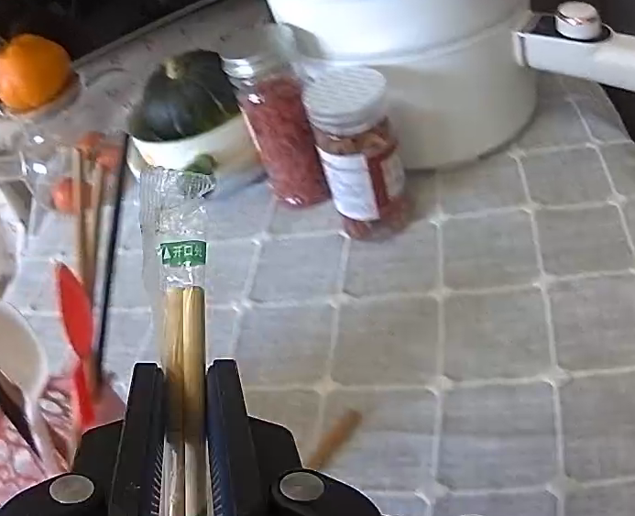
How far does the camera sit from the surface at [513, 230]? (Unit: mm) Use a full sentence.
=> The depth of the surface at [513, 230] is 397 mm.
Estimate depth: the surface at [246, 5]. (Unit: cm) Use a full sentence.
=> From the viewpoint of this photo, the surface at [246, 5] is 61.8 cm away.
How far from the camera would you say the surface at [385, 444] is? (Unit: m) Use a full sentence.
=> From the viewpoint of this photo, the surface at [385, 444] is 0.312 m away.
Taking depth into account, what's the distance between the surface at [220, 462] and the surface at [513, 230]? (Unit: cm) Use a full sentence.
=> The distance from the surface at [220, 462] to the surface at [513, 230] is 35.2 cm.
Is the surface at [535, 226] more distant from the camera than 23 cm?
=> yes
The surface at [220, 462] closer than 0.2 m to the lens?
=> yes
